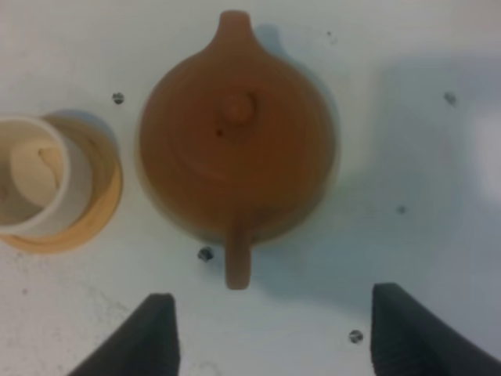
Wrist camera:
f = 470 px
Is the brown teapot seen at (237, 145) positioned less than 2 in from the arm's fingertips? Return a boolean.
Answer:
false
